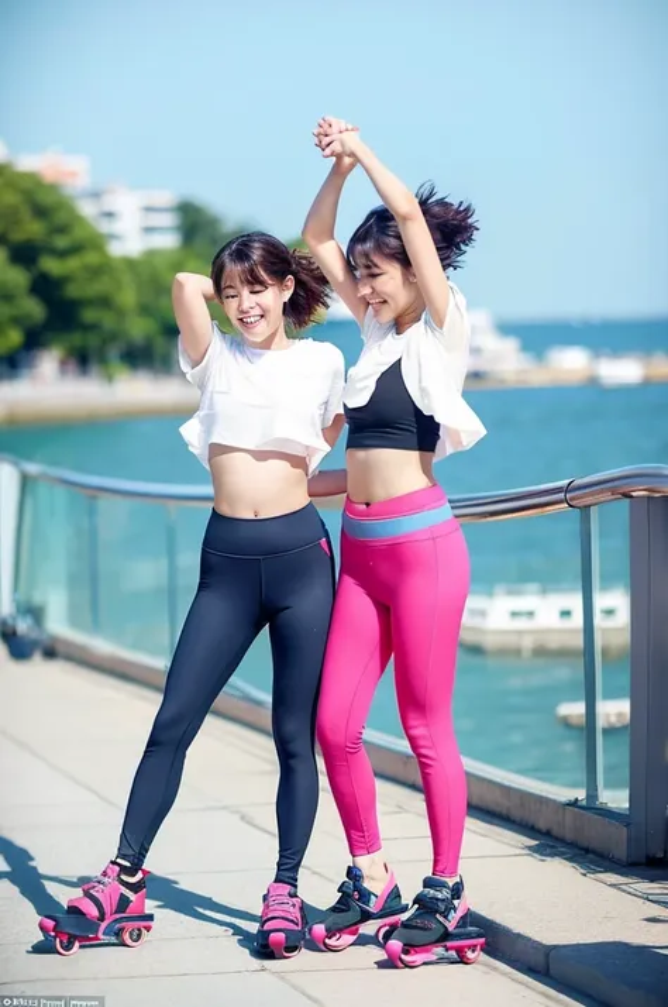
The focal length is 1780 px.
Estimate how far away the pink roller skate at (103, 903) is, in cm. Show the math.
Opposite edges: (39, 921), (154, 921)
Physical size ≈ 27.9 cm
Size in pixels = 154 - 39 = 115 px
Distance from the camera = focal length × physical size / size in pixels = 1780 × 27.9 / 115 = 431.8 cm
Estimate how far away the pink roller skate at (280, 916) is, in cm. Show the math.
Opposite edges: (286, 884), (273, 958)
Physical size ≈ 18.3 cm
Size in pixels = √((286 - 273)² + (958 - 884)²) = 75 px
Distance from the camera = focal length × physical size / size in pixels = 1780 × 18.3 / 75 = 434.3 cm
